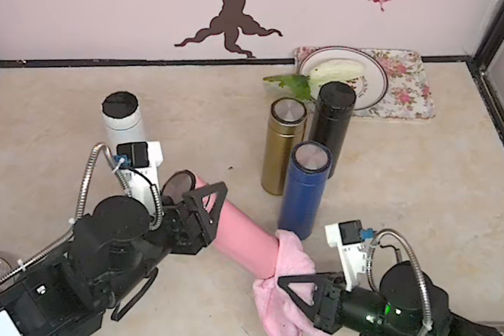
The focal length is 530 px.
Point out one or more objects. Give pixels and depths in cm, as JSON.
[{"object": "gold thermos", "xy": [288, 118], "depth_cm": 85.9}, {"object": "white round plate", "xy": [350, 65], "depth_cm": 116.8}, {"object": "toy napa cabbage", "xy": [323, 72], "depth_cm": 115.5}, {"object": "floral rectangular tray", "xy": [409, 95], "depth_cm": 117.5}]
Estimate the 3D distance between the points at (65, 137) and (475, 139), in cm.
86.0
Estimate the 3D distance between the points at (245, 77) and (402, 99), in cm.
35.2
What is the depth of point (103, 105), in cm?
86.7
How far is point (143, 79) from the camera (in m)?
1.208
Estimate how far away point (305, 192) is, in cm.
85.1
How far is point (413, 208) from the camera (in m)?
0.991
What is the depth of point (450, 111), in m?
1.140
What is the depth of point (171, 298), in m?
0.884
